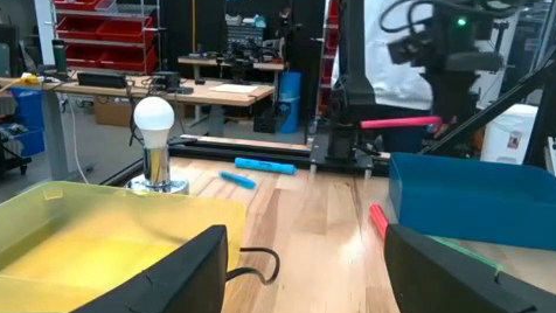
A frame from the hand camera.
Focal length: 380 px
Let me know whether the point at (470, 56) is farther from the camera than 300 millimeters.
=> yes
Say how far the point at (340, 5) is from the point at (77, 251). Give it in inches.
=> 23.5 inches
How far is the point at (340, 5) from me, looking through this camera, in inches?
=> 28.2 inches
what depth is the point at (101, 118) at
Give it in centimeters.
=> 418.7 centimeters
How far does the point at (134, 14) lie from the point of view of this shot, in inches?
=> 180.0 inches
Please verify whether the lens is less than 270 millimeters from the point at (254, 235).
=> no
